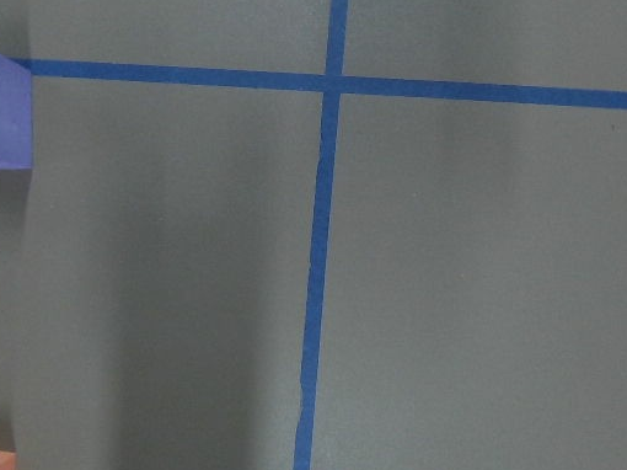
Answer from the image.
**What's the z-distance of the spot at pixel (363, 102) from the camera? In centimeters, please.**
It's about 34.2 centimeters away.

**Need depth of the spot at pixel (504, 143) from the camera. In centimeters, please.**
I'd estimate 34.0 centimeters.

**Depth of the spot at pixel (111, 299) from the viewer? In centimeters, please.**
The camera is 34.4 centimeters from the spot at pixel (111, 299).

**Straight-line distance, the spot at pixel (111, 299) to the spot at pixel (96, 319)? In centimeters, please.**
About 1.5 centimeters.

**What distance separates the spot at pixel (504, 143) from the spot at pixel (236, 362)? In centimeters, please.**
They're about 20.7 centimeters apart.

**From the camera, how far is the spot at pixel (96, 319)? In centimeters, please.**
Its depth is about 34.4 centimeters.

**What's the depth to the spot at pixel (236, 362)? In centimeters, please.**
34.3 centimeters from the camera.

**camera to the spot at pixel (229, 195) distance pls
In centimeters, please.**
34.4 centimeters or so.

